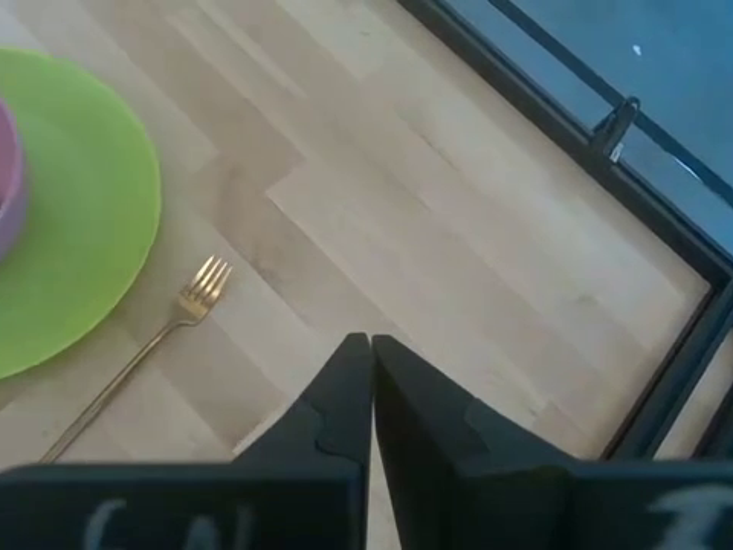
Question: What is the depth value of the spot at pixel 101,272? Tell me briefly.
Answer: That's 31.7 centimetres.

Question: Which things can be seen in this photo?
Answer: Green plate, purple bowl-like item, gold fork, wooden surface, black frame, dark gripper

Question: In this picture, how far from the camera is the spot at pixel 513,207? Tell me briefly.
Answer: I'd say 43.3 centimetres.

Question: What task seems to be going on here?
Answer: Possibly setting or clearing a table

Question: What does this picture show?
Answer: A dark gripper is over a light wooden surface with a gold fork, a green plate with a purple bowl-like item on it, and a black frame at the right.

